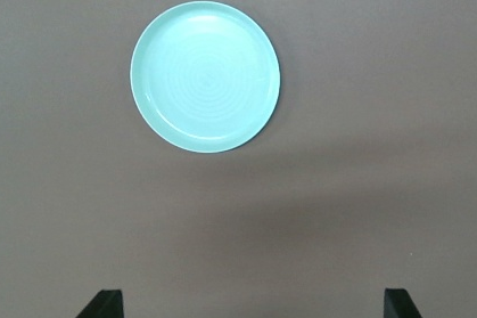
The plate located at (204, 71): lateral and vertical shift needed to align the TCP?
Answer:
0.088 metres to the left; 0.104 metres up
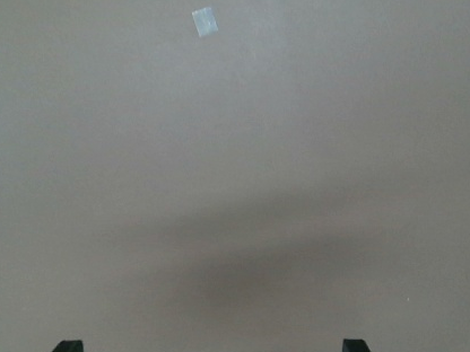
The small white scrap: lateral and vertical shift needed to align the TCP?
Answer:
0.034 metres to the left; 0.231 metres up
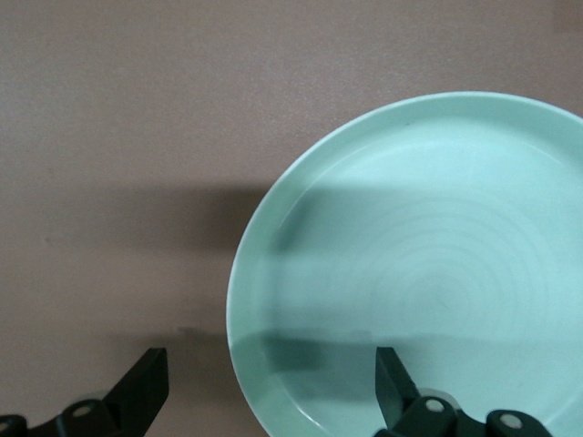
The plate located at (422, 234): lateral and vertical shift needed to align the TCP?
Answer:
0.066 metres to the right; 0.058 metres up
